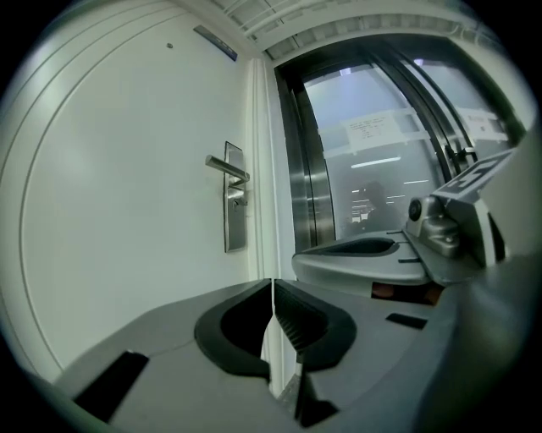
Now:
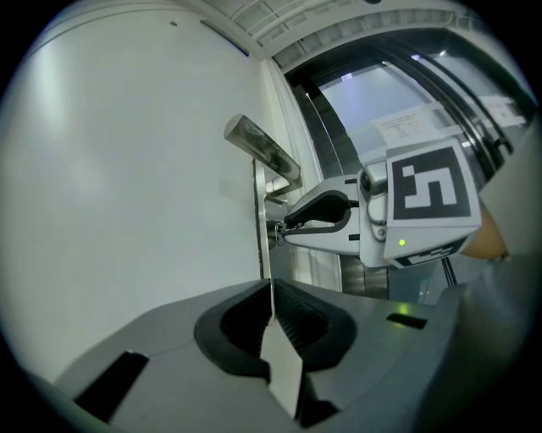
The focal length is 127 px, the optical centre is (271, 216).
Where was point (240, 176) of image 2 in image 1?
[215, 173]
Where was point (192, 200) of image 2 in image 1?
[192, 186]
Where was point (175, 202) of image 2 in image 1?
[186, 187]
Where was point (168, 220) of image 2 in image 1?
[183, 193]
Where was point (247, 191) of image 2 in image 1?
[219, 181]
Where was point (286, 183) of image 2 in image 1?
[239, 177]
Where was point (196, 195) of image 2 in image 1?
[194, 184]
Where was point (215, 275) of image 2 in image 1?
[201, 217]
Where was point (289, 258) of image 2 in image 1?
[241, 218]
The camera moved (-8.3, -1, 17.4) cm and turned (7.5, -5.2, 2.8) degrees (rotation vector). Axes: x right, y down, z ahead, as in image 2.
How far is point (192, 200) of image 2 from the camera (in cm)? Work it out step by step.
In image 1: (192, 186)
Lens distortion: too large to triangulate
Depth: about 11.3 cm
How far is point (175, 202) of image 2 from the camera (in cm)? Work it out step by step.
In image 1: (186, 187)
Lens distortion: too large to triangulate
Depth: about 9.9 cm
